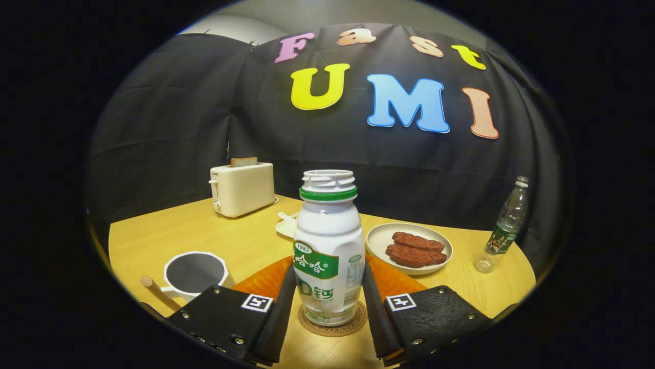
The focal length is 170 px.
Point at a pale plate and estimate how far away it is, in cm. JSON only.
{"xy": [378, 237], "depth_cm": 34.8}
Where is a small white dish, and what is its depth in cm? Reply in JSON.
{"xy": [285, 227], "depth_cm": 40.3}
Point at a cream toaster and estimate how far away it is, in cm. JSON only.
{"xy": [242, 183], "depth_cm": 49.0}
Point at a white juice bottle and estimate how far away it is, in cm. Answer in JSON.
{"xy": [328, 237], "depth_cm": 9.5}
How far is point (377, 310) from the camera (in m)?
0.07
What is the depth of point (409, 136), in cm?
56.0
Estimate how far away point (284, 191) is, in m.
0.85
